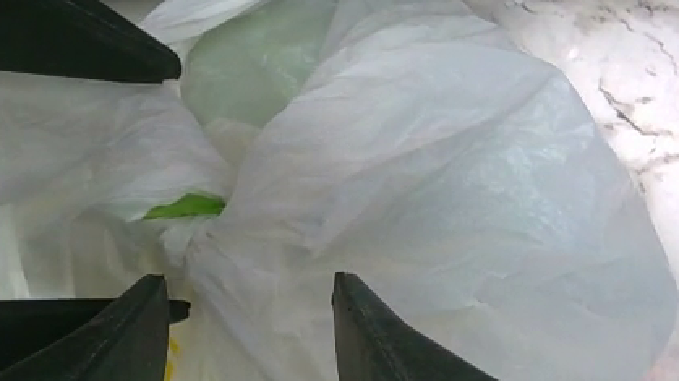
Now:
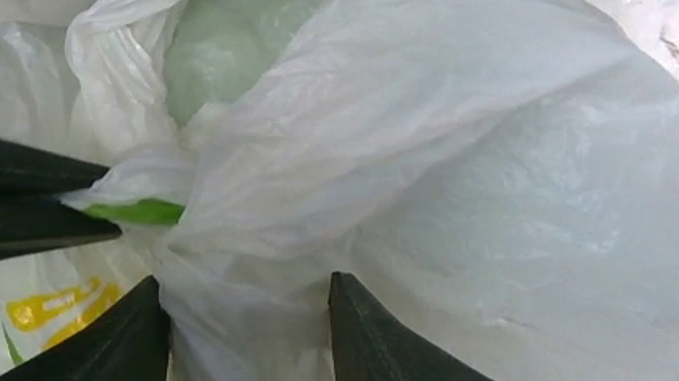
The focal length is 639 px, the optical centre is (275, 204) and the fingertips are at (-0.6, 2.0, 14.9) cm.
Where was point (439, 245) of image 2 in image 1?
[423, 240]
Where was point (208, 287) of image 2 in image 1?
[239, 269]
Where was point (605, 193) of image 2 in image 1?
[544, 203]
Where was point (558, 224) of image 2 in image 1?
[512, 225]
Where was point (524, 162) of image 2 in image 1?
[484, 174]
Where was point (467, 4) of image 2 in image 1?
[441, 50]
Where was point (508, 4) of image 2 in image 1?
[470, 49]
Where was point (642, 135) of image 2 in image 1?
[570, 154]
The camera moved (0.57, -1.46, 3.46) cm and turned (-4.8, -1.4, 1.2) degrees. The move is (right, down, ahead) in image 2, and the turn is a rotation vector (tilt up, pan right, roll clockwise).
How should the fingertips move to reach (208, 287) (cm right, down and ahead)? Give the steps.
Same point in image 1: (239, 269)
Lens distortion: small
Corrected for the turn = (239, 269) rotated by (4.8, 1.4, -1.2) degrees = (256, 216)
Parallax in y = 216 - 287 = -71 px
Pixels from centre = 216 - 204 = 12 px
Depth = (focal length × move down - pixels from centre × move ahead) / parallax = (639 × (-1.46) - 12 × 3.46) / (-71) = (-932.94 - 41.52) / (-71) = -974.46 / (-71) = 13.7 cm
Right of the camera = (x - centre x) × depth / focal length = (208 - 275) × 13.7 / 639 = -1.4 cm
Down from the camera = (y - centre y) × depth / focal length = (287 - 204) × 13.7 / 639 = 1.8 cm
From the fingertips = (right, down, depth) - fingertips = (-1.4, 1.8, 13.7) - (-0.6, 2.0, 14.9) = (-0.8, -0.2, -1.2) cm
Would closing now pinch that exact spot? maybe
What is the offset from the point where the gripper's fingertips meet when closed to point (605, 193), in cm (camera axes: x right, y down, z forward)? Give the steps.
Same point in image 1: (544, 203)
Lens distortion: small
Corrected for the turn = (544, 203) rotated by (4.8, 1.4, -1.2) degrees = (563, 143)
Parallax in y = 143 - 193 = -50 px
Pixels from centre = 143 - 204 = -61 px
Depth = (focal length × move down - pixels from centre × move ahead) / parallax = (639 × (-1.46) - (-61) × 3.46) / (-50) = (-932.94 - (-211.06)) / (-50) = -721.88 / (-50) = 14.4 cm
Right of the camera = (x - centre x) × depth / focal length = (605 - 275) × 14.4 / 639 = 7.4 cm
Down from the camera = (y - centre y) × depth / focal length = (193 - 204) × 14.4 / 639 = -0.2 cm
From the fingertips = (right, down, depth) - fingertips = (7.4, -0.2, 14.4) - (-0.6, 2.0, 14.9) = (8.0, -2.2, -0.5) cm
Would closing now pinch that exact spot? no
